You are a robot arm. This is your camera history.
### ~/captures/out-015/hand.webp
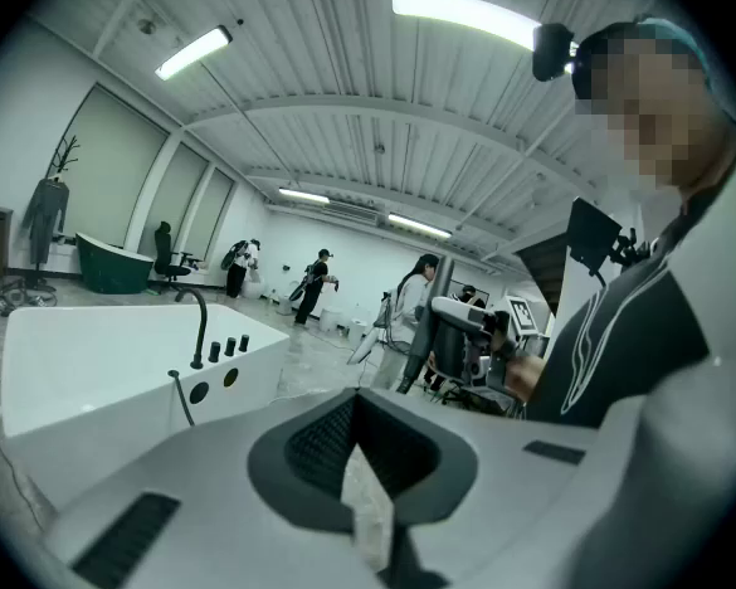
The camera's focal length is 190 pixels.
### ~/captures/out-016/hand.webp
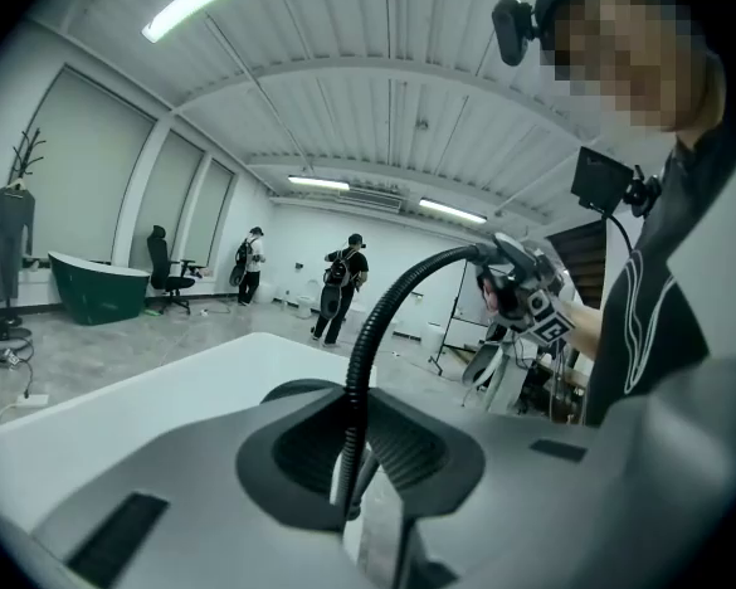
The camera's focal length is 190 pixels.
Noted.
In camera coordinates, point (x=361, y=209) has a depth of three hundred seventy-one centimetres.
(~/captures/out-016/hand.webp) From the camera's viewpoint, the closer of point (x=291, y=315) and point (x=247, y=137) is point (x=247, y=137).
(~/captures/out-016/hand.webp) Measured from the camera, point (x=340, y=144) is two hundred twenty-four centimetres away.
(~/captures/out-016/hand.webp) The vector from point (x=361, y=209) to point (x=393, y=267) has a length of one hundred thirty-nine centimetres.
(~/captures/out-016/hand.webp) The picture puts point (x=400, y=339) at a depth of three hundred ninety-one centimetres.
